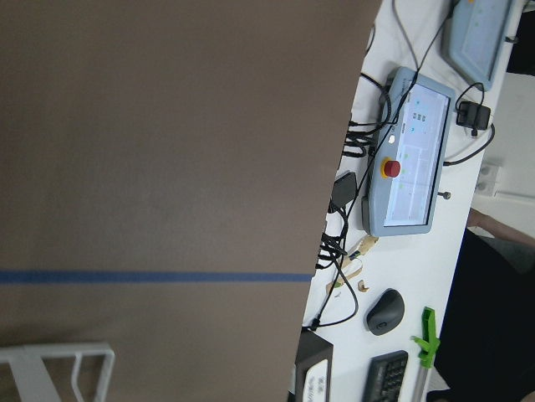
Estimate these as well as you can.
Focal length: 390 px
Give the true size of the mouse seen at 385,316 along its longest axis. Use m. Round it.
0.10
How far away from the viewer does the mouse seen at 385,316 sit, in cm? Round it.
78
